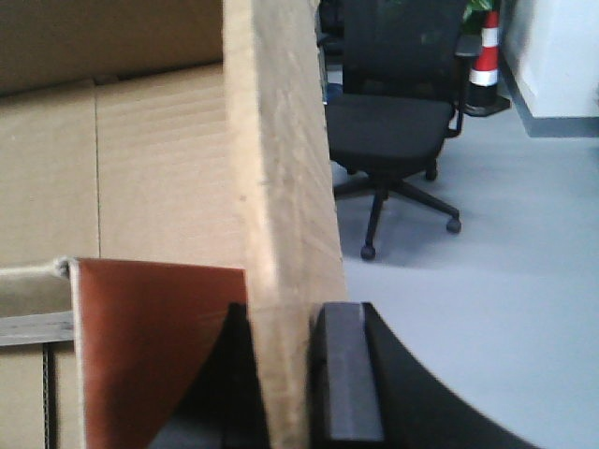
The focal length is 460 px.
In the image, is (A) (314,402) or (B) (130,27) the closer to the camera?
(A) (314,402)

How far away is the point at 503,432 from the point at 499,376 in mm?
1337

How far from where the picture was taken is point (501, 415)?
46.01 inches

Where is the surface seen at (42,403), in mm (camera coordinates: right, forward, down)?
(-151, 275, 115)

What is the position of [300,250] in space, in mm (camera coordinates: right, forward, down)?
(0, 98, 9)

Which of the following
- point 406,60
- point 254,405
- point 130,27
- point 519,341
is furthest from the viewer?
point 406,60

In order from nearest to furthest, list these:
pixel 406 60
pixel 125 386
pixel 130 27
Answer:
1. pixel 125 386
2. pixel 130 27
3. pixel 406 60

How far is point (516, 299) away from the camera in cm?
139.5

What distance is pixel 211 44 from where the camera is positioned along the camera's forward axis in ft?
0.985

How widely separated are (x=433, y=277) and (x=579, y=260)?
45.2 cm

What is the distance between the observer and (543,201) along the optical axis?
1.680 meters

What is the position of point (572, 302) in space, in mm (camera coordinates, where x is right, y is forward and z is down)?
(793, 1355, 272)

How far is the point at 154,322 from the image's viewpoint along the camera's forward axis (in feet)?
0.536

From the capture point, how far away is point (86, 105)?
1.074 ft

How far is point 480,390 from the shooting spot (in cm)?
121.7

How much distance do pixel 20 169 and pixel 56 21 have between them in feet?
0.385

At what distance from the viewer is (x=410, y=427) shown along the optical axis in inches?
2.50

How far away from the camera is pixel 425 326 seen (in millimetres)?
1361

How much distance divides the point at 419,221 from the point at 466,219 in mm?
165

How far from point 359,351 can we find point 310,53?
0.109 m

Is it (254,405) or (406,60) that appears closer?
(254,405)

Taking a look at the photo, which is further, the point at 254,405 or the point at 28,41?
the point at 28,41
